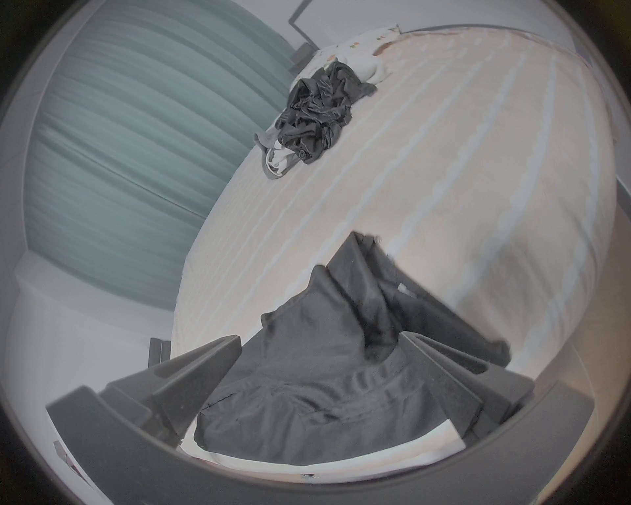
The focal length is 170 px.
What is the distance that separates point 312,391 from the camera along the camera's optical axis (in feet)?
0.496

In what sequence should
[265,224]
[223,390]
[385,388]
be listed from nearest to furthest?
[385,388], [223,390], [265,224]

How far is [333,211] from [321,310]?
0.460ft

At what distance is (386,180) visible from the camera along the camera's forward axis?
0.660ft

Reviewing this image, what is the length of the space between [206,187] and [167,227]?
573 millimetres

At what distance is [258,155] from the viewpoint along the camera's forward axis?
76.6 centimetres

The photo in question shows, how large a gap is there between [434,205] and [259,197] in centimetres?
46.0

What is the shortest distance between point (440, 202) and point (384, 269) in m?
0.091

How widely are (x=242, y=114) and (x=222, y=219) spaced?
3.295 ft

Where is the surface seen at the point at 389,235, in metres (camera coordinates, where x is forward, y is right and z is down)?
(0.174, 0.079, -0.018)

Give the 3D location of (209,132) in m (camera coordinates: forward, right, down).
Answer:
(1.041, -0.843, -0.957)

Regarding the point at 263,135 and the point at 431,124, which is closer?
the point at 431,124

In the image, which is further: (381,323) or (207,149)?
(207,149)

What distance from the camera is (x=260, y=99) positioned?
3.420 ft

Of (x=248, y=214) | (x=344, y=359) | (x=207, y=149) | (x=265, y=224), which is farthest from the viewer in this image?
(x=207, y=149)

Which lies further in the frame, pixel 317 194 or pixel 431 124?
pixel 317 194

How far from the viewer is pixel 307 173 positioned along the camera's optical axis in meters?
0.342

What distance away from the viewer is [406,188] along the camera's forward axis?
178 mm

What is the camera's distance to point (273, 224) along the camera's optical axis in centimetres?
35.2

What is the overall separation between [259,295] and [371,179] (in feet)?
0.865

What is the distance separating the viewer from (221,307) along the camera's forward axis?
0.397 m

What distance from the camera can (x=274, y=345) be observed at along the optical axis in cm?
21.2

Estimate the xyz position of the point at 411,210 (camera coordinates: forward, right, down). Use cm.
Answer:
(16.5, 10.3, -4.5)
